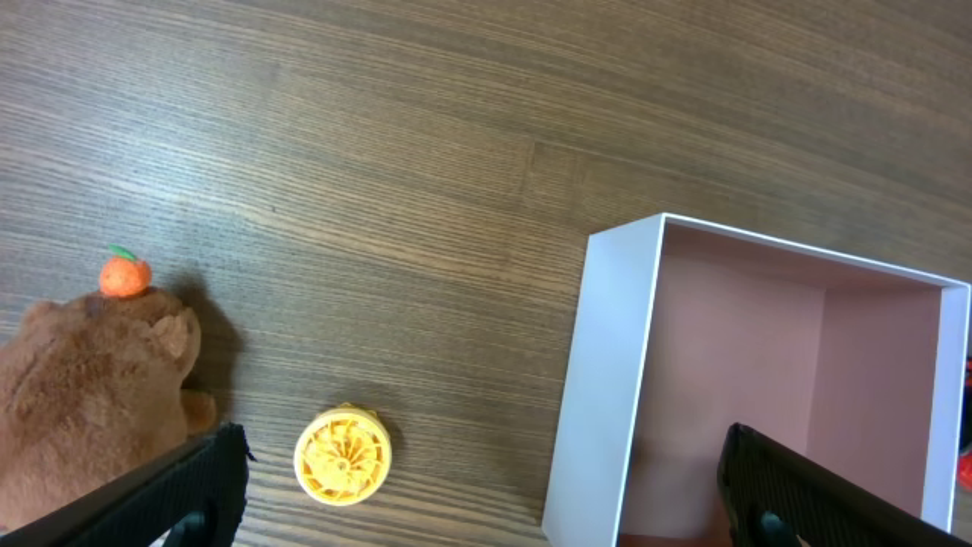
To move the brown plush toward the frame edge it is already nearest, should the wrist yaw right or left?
right
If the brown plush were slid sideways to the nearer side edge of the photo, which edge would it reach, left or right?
left
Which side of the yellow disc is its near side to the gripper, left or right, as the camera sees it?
right
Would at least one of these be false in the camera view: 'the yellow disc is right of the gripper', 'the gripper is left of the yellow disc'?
yes
